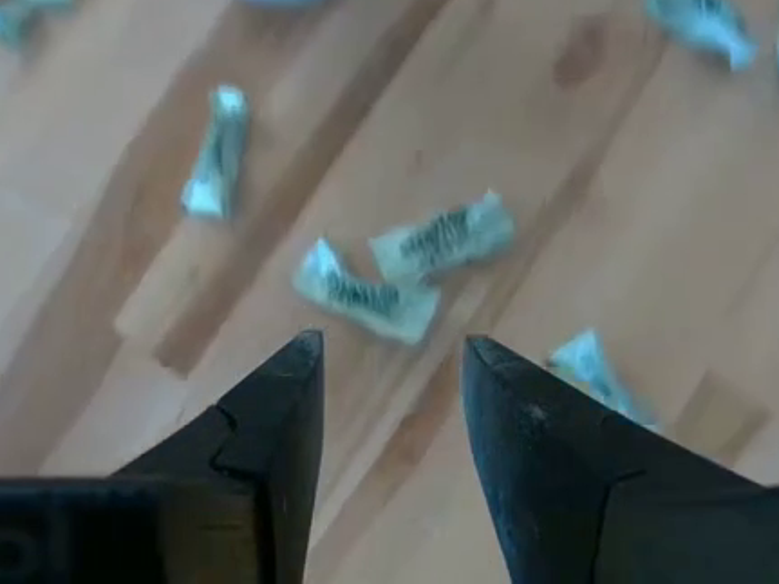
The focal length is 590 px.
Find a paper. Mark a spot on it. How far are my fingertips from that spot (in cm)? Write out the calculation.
Where the fingertips would meet: at (401, 366), depth ≈ 11.0 cm
Paper: at (208, 192), depth ≈ 26.6 cm
Ahead = object depth - fingertip depth = 26.6 - 11.0 = 15.6 cm
Right of the fingertips ≈ -7.3 cm
Down from the fingertips ≈ -5.2 cm
Straight-line distance = √(ahead² + right² + down²) = √(15.6² + (-7.3)² + (-5.2)²) = 18.0 cm
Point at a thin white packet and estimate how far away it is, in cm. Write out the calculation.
Pixel: (393, 310)
Edges: (301, 264), (431, 322)
Span in the image = √((431 - 301)² + (322 - 264)²) = 142 px
Physical span ≈ 6.2 cm
Distance = focal length × physical span / span in the image = 590 × 6.2 / 142 = 25.8 cm
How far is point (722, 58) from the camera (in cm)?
26.1
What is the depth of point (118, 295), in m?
0.269
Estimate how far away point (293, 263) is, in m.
0.265
